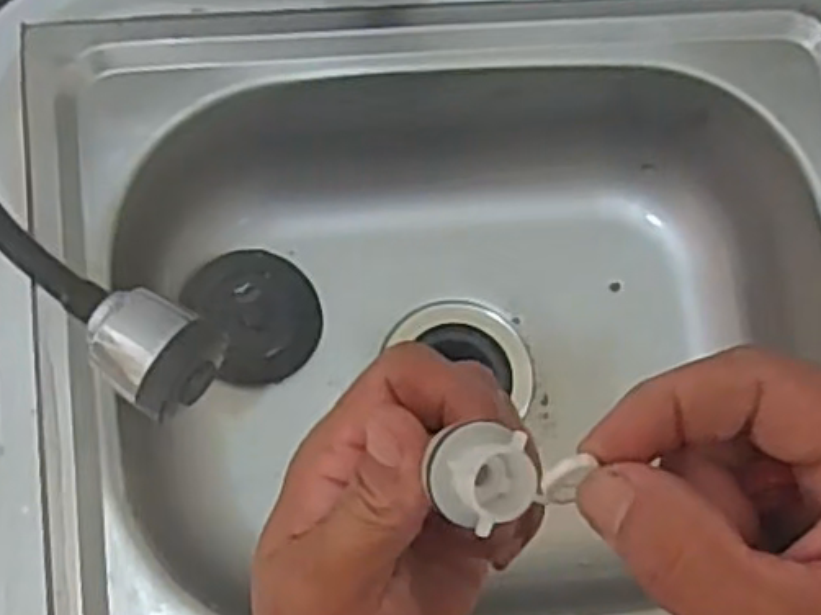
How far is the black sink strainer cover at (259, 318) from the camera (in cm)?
66.7
